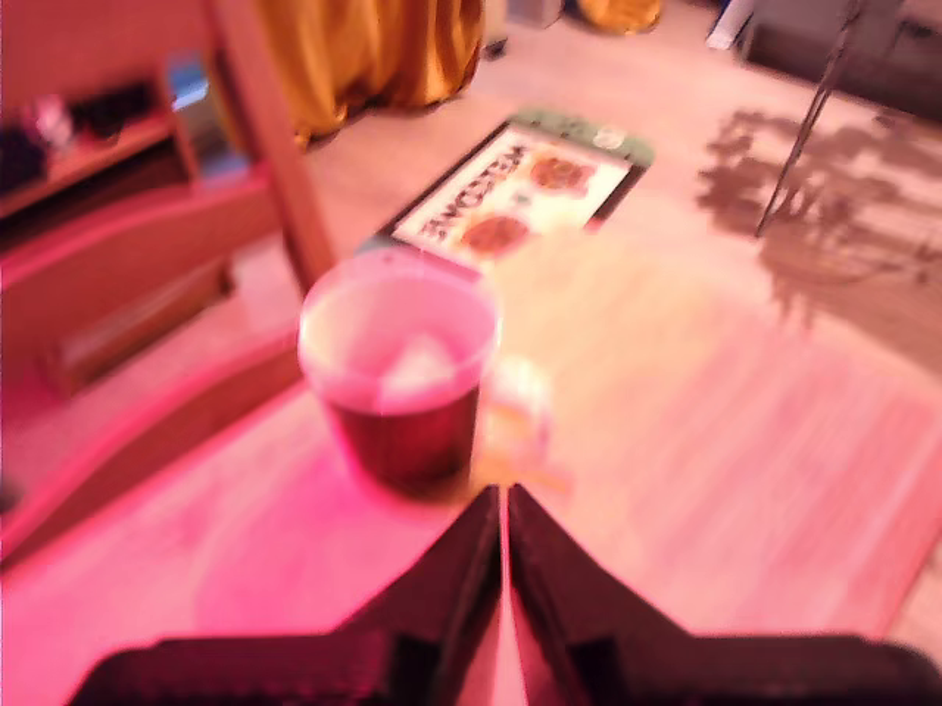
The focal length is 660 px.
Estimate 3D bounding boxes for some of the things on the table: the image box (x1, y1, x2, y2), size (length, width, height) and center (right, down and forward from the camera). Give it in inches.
- glass mug: [297, 247, 549, 488]; [4.0, 3.3, 3.1]; [-0.7, 0.5, 11.6] in

